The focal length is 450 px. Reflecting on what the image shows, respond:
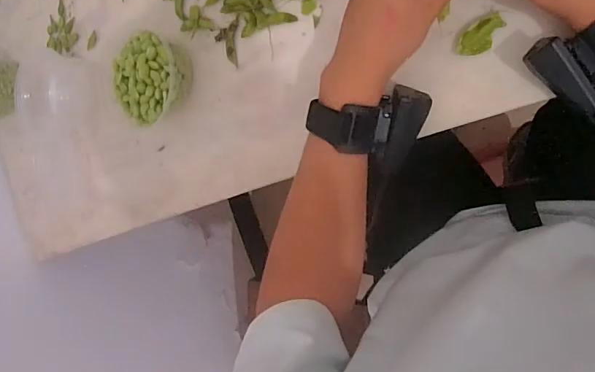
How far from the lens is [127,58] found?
436 millimetres

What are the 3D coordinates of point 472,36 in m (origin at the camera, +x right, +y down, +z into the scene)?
(0.142, -0.127, 0.340)

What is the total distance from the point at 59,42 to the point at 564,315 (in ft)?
2.213

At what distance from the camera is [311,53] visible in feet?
1.338

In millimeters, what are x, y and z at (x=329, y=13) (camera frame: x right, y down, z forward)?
(25, -158, 392)

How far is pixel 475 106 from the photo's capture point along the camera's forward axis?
352 mm

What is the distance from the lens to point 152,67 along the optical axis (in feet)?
1.392

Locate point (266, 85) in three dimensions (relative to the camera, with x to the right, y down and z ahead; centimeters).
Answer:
(-3.2, -9.7, 43.5)

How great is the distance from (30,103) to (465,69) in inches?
24.46

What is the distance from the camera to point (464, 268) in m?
0.361

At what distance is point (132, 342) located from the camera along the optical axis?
79.1 centimetres

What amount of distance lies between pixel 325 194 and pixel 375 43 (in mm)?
114

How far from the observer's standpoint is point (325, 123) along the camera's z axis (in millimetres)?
326

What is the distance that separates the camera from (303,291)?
34.3cm

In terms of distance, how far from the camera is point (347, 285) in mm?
360
